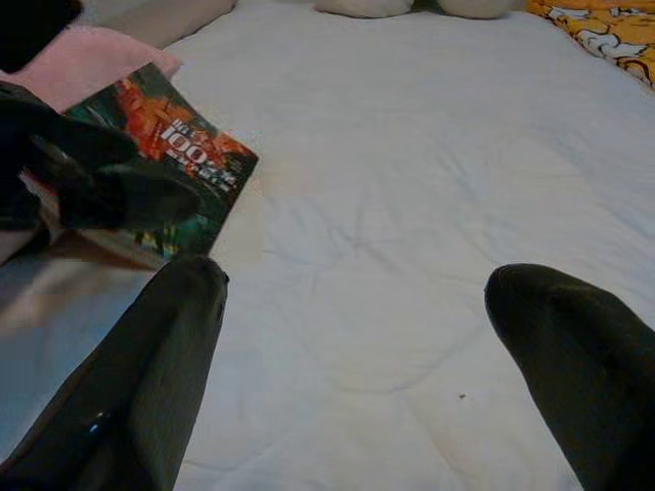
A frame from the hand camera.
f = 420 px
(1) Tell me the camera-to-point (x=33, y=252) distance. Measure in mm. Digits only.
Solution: 317
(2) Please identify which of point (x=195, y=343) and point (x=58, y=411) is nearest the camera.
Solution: point (x=58, y=411)
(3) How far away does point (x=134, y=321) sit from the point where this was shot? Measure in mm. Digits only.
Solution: 70
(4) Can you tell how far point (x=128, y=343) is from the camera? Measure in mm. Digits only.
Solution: 65
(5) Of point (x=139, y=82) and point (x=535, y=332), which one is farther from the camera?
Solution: point (x=139, y=82)
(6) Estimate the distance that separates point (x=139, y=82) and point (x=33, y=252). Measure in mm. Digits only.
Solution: 171
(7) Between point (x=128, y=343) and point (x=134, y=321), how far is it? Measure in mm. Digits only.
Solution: 5
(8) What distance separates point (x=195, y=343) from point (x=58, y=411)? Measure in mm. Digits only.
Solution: 27
